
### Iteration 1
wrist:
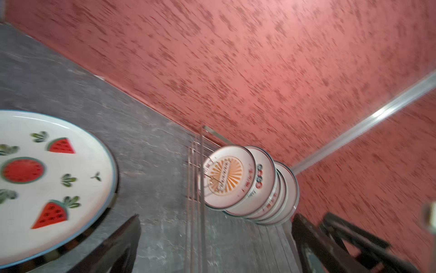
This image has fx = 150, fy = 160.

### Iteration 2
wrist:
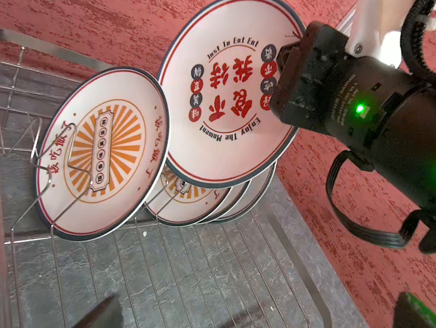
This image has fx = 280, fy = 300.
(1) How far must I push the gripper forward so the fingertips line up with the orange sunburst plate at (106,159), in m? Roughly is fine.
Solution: 0.20m
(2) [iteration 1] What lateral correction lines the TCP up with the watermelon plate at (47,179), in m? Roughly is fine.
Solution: Left by 0.25m
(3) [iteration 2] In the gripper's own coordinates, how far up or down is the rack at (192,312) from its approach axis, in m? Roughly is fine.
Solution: Down by 0.24m
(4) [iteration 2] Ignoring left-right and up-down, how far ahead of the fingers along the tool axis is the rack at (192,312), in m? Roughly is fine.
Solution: 0.17m
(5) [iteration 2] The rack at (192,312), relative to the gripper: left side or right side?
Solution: Left
